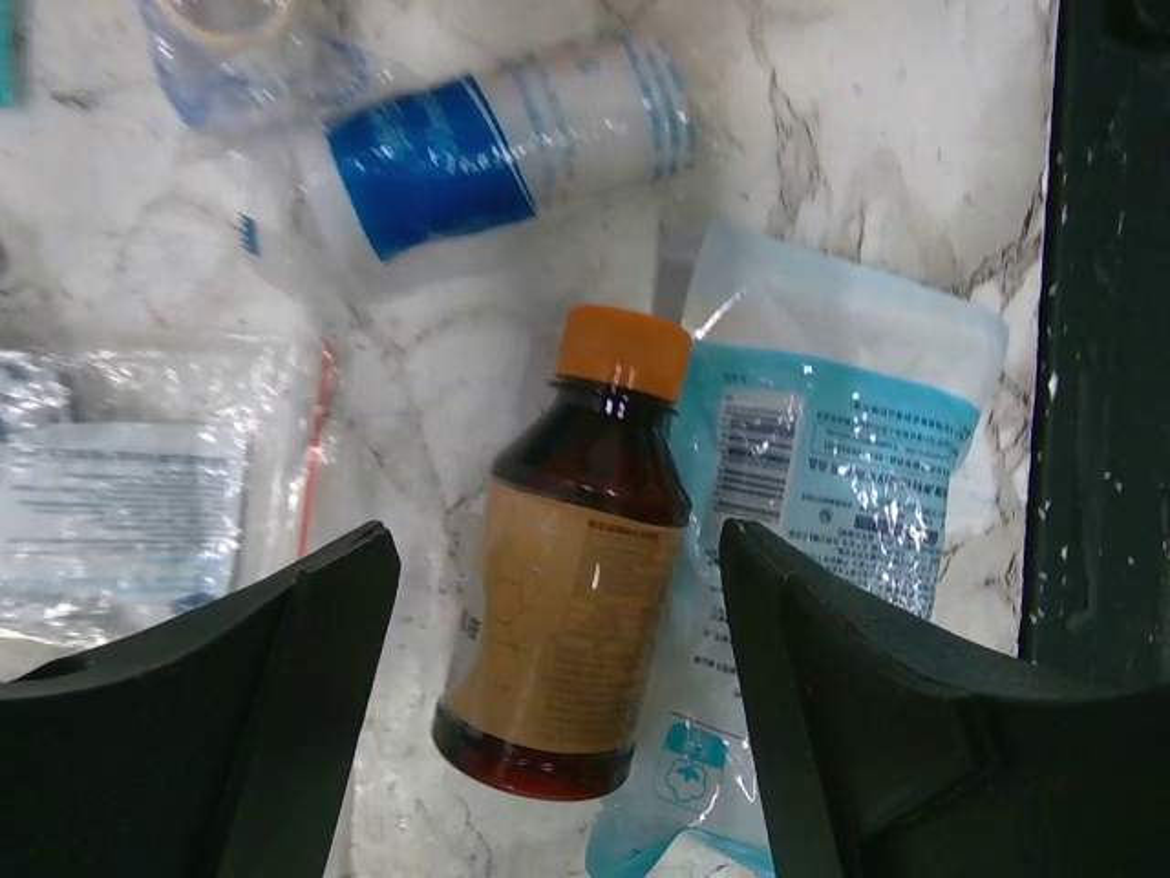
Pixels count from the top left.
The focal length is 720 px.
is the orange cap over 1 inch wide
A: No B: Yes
A
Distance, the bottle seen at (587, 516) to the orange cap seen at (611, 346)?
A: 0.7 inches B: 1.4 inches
B
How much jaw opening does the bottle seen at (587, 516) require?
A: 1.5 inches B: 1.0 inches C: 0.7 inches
A
